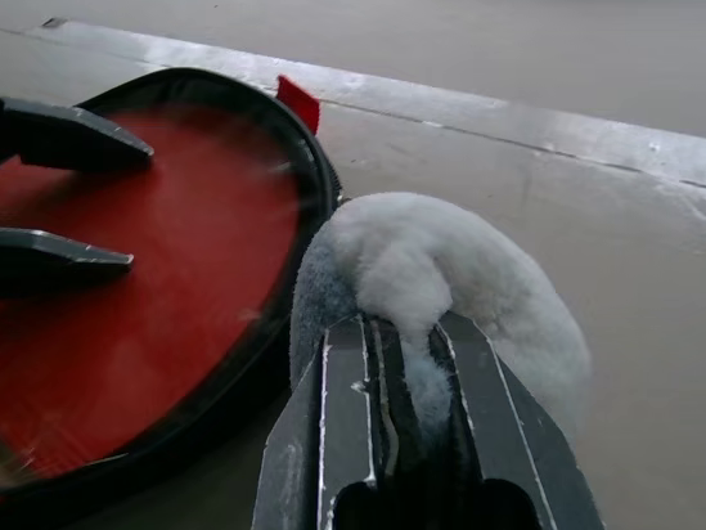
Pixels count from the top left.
Estimate the camera's range to pixel column 93, row 302.
approximately 6.5 inches

As seen in the photo, which lies farther from the camera: the plush fish charm seen at column 452, row 286 or pixel column 671, row 135?
pixel column 671, row 135

Let me check the distance from the plush fish charm seen at column 452, row 286 to pixel column 556, row 395.
approximately 1.1 inches

